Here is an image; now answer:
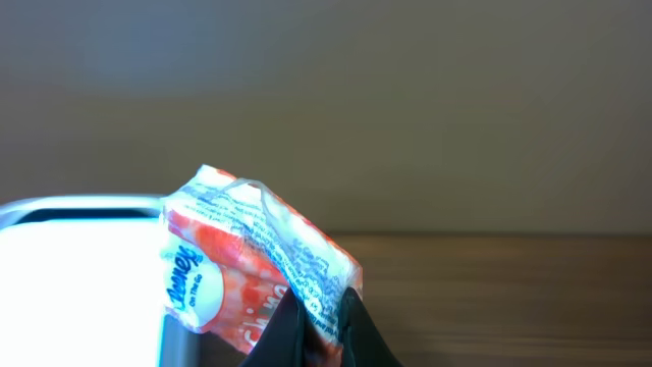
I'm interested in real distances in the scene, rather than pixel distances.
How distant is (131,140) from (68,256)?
7.6 centimetres

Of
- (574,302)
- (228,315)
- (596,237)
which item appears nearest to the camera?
(228,315)

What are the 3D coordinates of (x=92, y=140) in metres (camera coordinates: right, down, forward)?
(-0.135, -0.025, 0.191)

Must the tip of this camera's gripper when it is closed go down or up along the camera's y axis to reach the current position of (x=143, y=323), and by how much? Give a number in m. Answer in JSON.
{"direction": "down", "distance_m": 0.026}

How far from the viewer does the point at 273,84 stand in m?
0.178

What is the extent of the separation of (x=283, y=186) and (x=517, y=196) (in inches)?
7.51

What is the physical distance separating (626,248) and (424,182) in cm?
25.1

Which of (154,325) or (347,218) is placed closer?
(154,325)

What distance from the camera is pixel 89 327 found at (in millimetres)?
135

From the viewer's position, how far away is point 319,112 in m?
0.195

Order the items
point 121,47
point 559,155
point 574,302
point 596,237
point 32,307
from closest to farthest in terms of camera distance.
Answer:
point 32,307 → point 121,47 → point 559,155 → point 574,302 → point 596,237

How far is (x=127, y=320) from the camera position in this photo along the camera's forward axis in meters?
0.140

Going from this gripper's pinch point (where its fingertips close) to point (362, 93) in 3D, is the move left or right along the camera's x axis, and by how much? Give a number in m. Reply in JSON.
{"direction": "right", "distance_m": 0.023}

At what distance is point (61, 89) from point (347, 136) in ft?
0.514

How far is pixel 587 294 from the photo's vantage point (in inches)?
11.01

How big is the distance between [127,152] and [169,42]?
0.079 m

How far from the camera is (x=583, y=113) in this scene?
0.703 feet

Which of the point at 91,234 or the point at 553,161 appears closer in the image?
the point at 91,234

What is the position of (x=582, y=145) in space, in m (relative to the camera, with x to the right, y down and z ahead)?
(0.187, -0.027, 0.235)

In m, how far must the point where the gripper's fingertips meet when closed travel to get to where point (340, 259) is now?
0.014

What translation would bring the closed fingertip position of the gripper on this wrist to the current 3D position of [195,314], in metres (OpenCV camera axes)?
(-0.044, 0.011, 0.020)

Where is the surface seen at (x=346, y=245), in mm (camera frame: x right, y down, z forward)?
(20, 52, 275)

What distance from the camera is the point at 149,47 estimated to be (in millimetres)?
159

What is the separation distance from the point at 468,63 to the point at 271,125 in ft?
0.381

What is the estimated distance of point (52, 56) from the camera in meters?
0.157

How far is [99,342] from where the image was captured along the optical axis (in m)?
0.134

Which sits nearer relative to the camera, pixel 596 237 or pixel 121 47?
pixel 121 47
